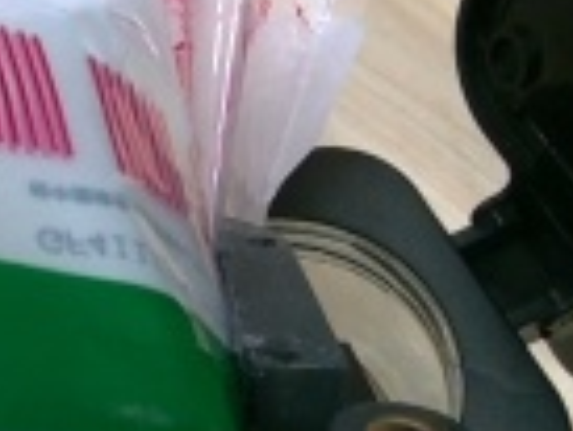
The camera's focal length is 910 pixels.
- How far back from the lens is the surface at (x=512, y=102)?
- about 155 mm
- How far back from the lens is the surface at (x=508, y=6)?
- about 151 mm
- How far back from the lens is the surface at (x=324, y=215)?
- about 160 mm
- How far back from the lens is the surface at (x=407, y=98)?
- about 276 mm
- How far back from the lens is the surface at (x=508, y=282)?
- about 156 mm
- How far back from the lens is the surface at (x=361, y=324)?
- about 161 mm
